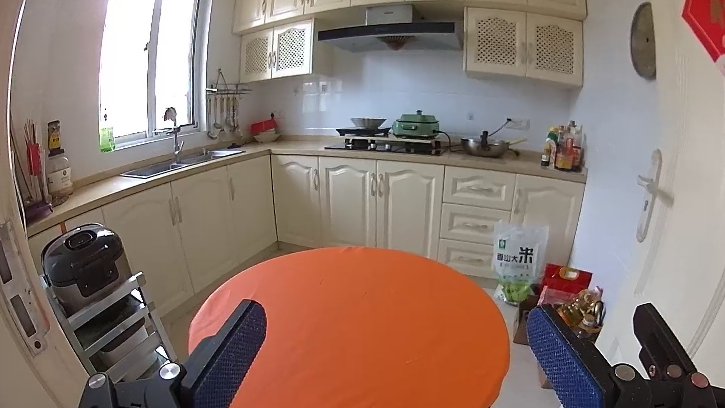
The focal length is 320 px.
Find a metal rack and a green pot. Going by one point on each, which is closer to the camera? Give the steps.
Metal rack: at (133, 288), depth ≈ 82.1 cm
Green pot: at (420, 126), depth ≈ 217.9 cm
Comparison: 82.1 < 217.9
Answer: metal rack
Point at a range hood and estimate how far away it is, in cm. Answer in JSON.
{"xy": [392, 26], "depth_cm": 198.7}
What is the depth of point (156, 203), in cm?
157.0
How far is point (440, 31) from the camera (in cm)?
190.6
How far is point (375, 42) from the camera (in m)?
2.282
